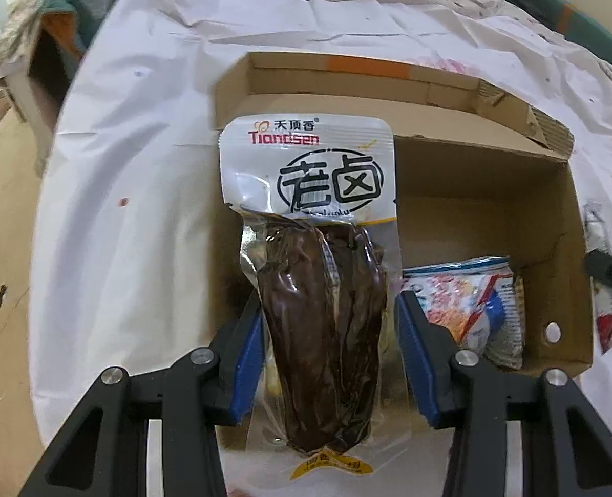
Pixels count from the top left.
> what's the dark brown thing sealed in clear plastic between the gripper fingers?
it's a vacuum-sealed packaged food that looks like braised meat, with chinese writing on the label.
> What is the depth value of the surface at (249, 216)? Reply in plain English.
Roughly 11.3 cm from the viewpoint.
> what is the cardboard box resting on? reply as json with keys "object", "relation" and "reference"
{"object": "cardboard box", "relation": "on", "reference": "white sheet"}
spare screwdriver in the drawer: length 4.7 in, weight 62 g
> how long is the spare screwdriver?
4.7 in
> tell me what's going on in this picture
a black and blue gripper is holding a sealed snack pack above an open cardboard box that sits on a wrinkled white sheet.
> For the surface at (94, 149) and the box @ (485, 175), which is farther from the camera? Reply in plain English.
The surface at (94, 149), it's more distant.
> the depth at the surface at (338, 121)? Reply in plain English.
Close to 12.0 cm.
